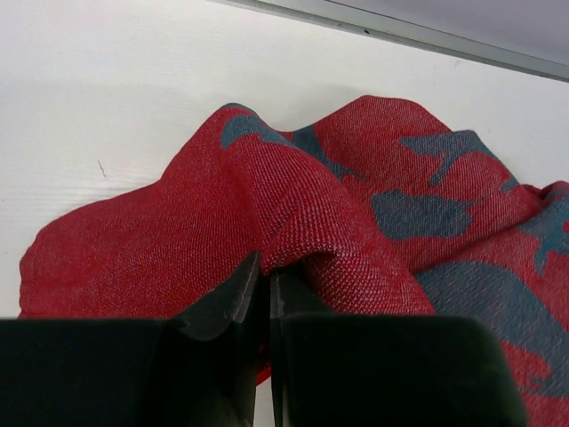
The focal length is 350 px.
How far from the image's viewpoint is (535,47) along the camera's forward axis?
475 mm

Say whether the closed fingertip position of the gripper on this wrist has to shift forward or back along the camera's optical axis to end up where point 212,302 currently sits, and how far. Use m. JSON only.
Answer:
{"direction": "back", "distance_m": 0.059}

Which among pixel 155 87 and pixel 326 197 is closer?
pixel 326 197

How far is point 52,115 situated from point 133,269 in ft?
0.668

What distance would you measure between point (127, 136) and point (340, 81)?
0.793ft

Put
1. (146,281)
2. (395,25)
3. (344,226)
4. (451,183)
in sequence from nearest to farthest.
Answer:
1. (344,226)
2. (146,281)
3. (451,183)
4. (395,25)

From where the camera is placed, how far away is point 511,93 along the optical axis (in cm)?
47.1

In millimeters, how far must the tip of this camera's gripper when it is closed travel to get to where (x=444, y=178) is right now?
220

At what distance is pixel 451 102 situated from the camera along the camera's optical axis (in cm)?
44.3

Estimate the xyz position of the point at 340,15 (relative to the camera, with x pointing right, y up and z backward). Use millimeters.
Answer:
(70, 240, -406)

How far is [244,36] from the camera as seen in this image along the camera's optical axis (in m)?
0.372

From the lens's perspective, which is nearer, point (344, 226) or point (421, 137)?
point (344, 226)

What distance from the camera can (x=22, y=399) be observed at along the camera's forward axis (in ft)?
0.096

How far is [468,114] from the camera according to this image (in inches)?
17.70

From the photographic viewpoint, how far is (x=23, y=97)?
0.314 m

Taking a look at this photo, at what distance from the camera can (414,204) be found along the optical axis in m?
0.300

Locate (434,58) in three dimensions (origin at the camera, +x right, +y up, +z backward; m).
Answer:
(0.196, 0.205, -0.438)

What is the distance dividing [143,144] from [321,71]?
21.2 centimetres

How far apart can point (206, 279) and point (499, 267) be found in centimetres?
22.8

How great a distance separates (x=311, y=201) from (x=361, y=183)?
175 mm

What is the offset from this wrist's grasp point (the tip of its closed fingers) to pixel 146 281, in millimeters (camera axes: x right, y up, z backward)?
(-76, -21, -60)

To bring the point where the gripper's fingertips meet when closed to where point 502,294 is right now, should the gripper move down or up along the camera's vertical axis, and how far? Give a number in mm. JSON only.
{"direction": "down", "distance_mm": 42}

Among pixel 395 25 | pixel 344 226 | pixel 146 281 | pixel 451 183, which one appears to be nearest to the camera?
pixel 344 226

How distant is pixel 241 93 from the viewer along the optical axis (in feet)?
1.210

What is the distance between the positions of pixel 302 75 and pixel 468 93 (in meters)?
0.231

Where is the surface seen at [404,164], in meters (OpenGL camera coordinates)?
(0.109, 0.049, -0.307)
